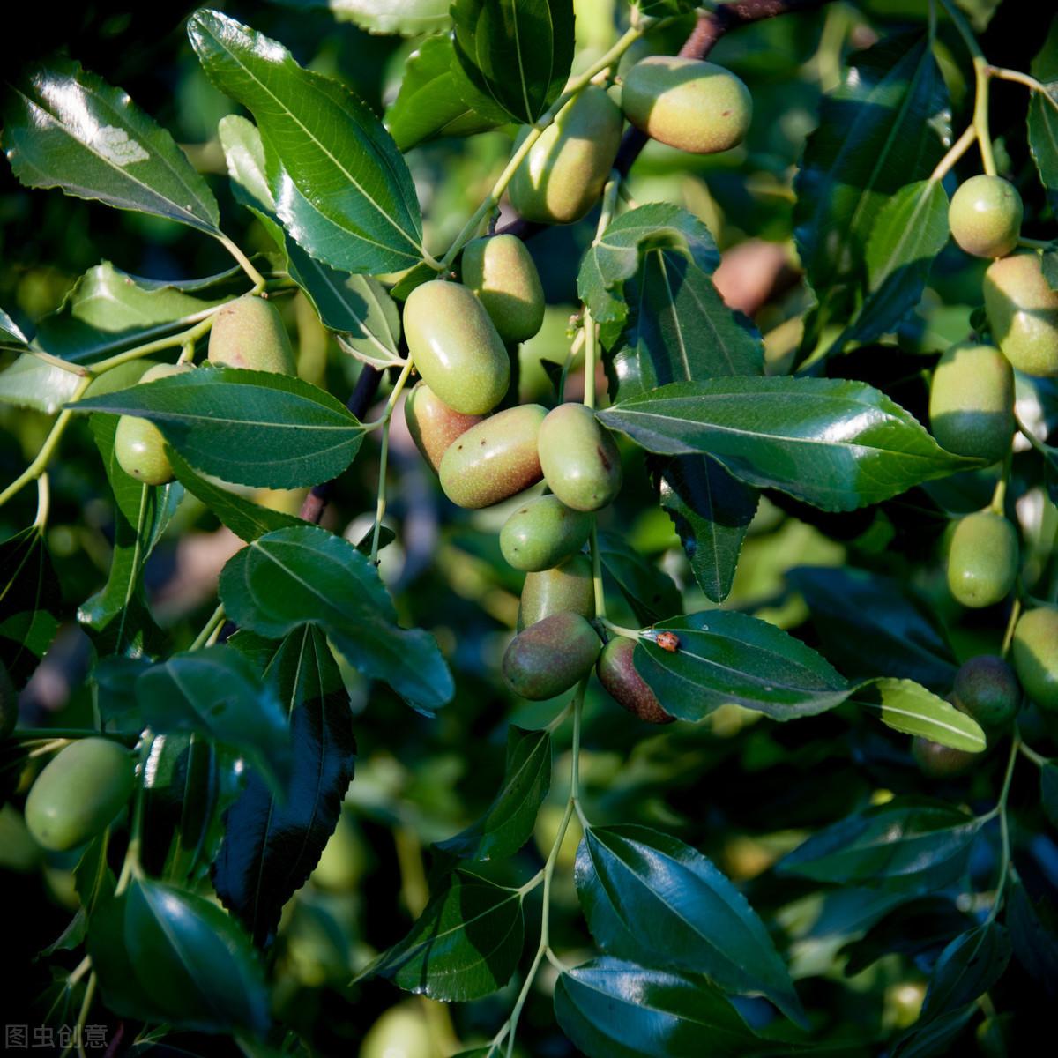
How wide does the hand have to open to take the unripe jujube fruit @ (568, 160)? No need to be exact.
~2 cm
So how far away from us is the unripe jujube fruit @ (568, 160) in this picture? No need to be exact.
~31 cm
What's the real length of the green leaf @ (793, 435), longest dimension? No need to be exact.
~6 cm
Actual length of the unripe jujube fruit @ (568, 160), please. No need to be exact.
~3 cm
